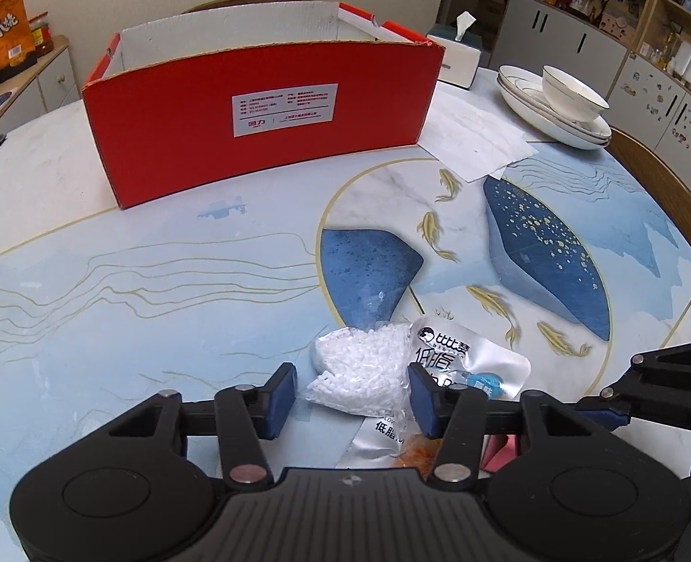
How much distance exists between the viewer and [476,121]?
0.382 m

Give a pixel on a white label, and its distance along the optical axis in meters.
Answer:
(262, 117), 0.230 meters

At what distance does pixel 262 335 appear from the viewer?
18.8 centimetres

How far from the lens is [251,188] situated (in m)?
0.259

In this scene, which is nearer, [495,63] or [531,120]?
[531,120]

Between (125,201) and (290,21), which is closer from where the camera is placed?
(125,201)

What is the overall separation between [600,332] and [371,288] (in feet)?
0.609

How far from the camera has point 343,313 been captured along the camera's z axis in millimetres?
202

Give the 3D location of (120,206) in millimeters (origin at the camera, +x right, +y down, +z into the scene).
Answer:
(-177, -59, 229)

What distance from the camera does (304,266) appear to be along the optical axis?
0.220 m

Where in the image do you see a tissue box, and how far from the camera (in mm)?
[462, 57], 420 mm

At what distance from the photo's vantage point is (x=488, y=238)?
0.843 ft

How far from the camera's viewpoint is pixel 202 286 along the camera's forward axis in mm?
202

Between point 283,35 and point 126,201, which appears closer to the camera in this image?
point 126,201

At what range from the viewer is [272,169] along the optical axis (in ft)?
0.902

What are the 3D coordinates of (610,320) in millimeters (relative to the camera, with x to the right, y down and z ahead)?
(218, 31, 225)

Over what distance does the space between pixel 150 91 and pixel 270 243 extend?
0.133 m

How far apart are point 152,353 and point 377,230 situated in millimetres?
169

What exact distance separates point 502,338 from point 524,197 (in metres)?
0.170
